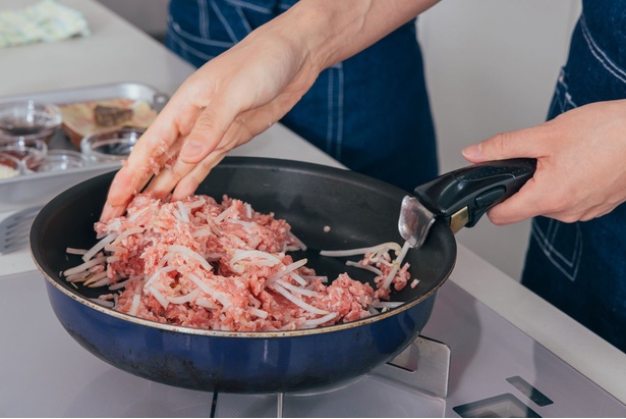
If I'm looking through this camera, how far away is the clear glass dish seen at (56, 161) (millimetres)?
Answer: ~1155 mm
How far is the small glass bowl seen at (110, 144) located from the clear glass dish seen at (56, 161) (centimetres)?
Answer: ~5 cm
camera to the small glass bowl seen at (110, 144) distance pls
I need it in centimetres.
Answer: ~117 cm
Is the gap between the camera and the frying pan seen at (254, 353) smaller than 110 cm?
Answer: Yes
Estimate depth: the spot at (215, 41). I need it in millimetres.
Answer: ~1407 mm
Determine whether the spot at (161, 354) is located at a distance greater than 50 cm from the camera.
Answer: Yes
